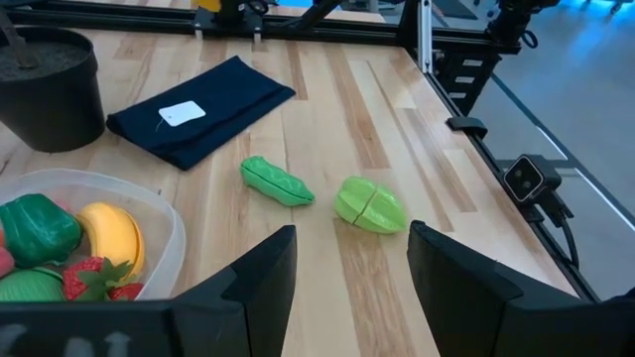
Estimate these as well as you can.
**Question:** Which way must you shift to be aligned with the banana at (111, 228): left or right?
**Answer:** Left

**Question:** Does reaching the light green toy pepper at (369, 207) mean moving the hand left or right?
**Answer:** Right

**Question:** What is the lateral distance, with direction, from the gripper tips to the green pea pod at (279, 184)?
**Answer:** Left 2.1 inches

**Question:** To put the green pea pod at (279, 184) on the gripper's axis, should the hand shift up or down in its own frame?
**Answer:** Down

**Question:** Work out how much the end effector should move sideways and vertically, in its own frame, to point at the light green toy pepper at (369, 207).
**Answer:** Right 1.5 inches, down 3.1 inches

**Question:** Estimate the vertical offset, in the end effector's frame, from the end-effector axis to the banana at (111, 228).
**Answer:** Down 2.8 inches

